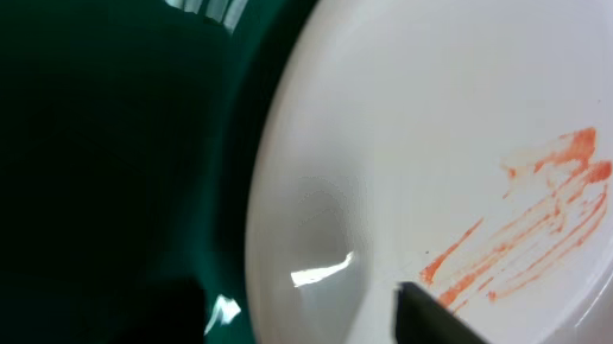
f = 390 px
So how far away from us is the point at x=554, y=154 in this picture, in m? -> about 0.130 meters
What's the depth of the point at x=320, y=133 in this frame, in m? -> about 0.092 meters
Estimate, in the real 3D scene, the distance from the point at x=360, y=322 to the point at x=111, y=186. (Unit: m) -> about 0.077 meters
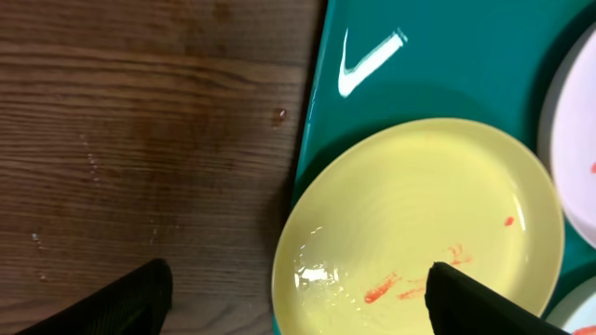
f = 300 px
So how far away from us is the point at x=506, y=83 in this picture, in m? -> about 0.190 meters
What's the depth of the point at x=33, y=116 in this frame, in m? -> about 0.176 meters
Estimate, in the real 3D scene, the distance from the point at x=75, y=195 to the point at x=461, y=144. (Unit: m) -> about 0.238 meters
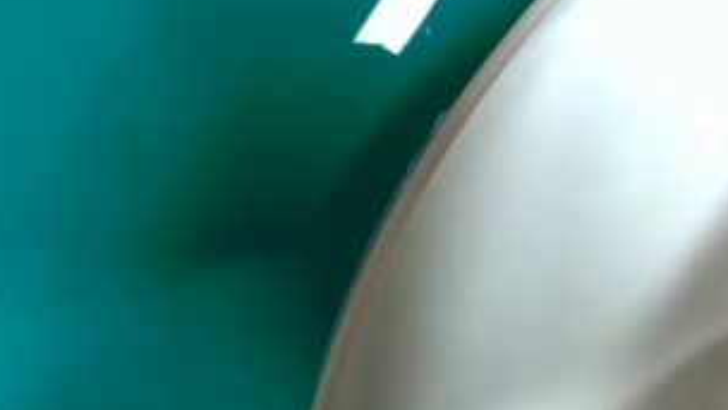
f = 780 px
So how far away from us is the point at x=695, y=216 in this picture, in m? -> about 0.127 meters
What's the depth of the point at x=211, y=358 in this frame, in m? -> about 0.139 meters
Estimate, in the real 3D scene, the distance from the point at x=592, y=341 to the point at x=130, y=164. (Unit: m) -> about 0.082 meters
